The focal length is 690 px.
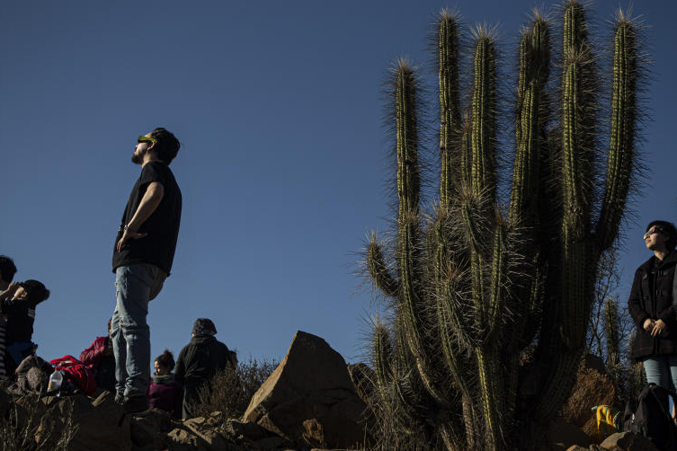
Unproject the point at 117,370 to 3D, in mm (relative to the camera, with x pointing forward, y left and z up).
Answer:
(5131, 1630, -1072)

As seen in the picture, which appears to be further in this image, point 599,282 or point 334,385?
point 334,385

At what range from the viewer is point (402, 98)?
20.0ft

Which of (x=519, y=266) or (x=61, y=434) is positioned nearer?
(x=61, y=434)

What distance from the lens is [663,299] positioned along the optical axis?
17.8ft

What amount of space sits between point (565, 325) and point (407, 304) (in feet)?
3.72

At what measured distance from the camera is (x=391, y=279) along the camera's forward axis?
5474 millimetres

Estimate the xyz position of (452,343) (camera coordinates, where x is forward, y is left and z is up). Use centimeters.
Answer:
(473, -79, -82)

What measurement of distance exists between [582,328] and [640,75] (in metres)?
2.13

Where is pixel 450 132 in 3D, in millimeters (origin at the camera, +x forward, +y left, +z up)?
(5863, -965, 798)

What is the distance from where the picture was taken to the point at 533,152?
534 centimetres

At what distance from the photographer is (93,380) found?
17.5ft

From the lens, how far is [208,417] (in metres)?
5.72

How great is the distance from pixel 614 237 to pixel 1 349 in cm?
473

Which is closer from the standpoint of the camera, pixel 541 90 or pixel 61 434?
pixel 61 434

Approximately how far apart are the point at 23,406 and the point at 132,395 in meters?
0.83

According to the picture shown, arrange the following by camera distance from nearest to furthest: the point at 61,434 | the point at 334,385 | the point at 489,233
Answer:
the point at 61,434, the point at 489,233, the point at 334,385

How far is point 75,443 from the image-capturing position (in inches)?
164

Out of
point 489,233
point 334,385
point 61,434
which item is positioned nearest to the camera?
point 61,434

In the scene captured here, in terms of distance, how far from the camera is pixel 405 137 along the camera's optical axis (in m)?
6.00

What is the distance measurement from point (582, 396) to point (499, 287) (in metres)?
2.69

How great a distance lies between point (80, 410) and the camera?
168 inches

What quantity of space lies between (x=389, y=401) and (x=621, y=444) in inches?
65.3
